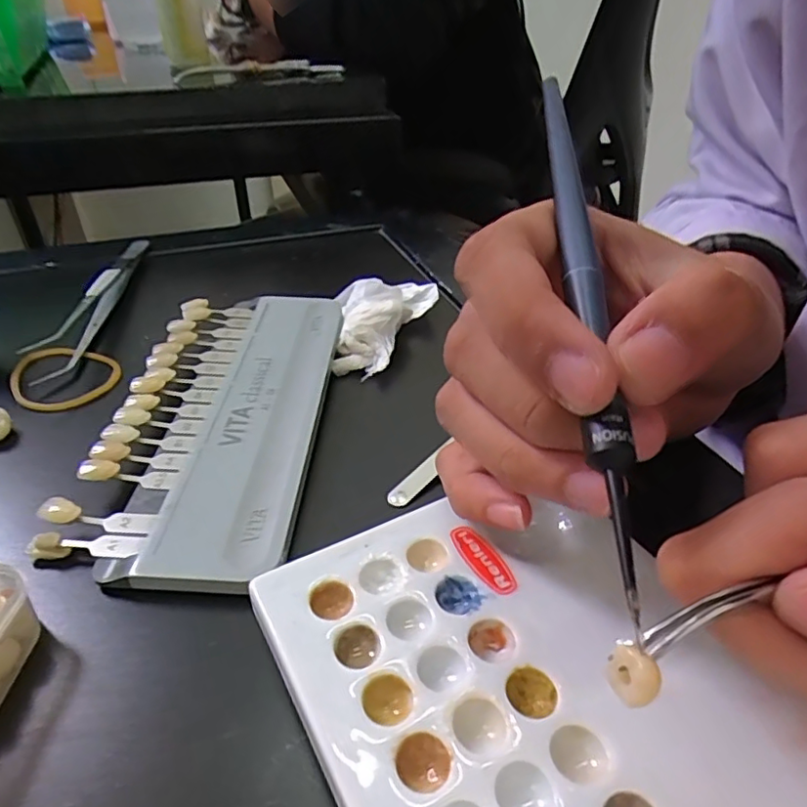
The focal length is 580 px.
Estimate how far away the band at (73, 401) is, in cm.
23.4
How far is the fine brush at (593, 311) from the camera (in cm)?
12.6
